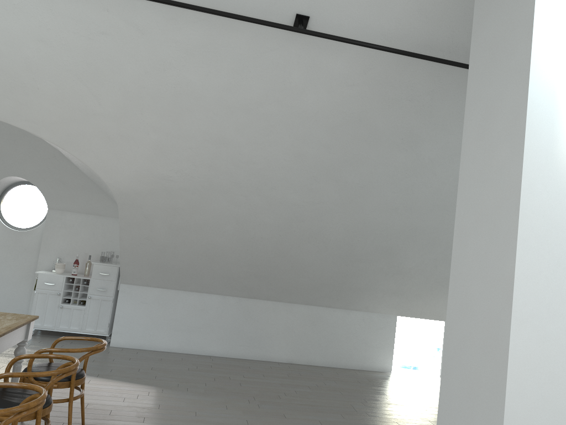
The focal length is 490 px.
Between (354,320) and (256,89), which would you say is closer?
(256,89)

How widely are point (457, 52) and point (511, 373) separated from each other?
2.87m

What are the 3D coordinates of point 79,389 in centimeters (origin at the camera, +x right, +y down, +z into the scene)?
(-169, 159, 407)

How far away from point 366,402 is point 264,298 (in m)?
2.27

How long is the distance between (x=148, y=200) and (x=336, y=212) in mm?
2292

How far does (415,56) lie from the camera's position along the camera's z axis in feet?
14.1

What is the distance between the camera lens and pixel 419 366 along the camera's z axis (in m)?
20.3

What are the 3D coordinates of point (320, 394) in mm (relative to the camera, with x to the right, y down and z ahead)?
(461, 2427, 6059)

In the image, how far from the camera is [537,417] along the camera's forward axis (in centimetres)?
276

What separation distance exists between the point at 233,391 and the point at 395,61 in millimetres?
4025

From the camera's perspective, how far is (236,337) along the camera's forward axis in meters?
7.48

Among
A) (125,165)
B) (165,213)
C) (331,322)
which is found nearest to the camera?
(125,165)

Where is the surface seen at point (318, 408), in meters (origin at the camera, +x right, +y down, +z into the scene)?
(0.39, 2.35, 5.48)

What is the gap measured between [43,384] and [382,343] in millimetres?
5495

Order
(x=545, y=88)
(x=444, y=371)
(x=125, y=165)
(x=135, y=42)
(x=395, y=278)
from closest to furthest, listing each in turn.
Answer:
1. (x=545, y=88)
2. (x=444, y=371)
3. (x=135, y=42)
4. (x=125, y=165)
5. (x=395, y=278)

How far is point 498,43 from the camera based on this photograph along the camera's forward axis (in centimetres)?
333

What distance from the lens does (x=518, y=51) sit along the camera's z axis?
10.1ft

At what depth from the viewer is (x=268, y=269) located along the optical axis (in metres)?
6.98

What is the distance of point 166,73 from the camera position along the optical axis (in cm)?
458

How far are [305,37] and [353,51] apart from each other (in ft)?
1.49

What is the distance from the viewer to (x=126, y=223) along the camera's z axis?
6.20 m

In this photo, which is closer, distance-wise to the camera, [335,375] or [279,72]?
[279,72]

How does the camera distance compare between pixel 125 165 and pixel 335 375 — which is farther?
pixel 335 375
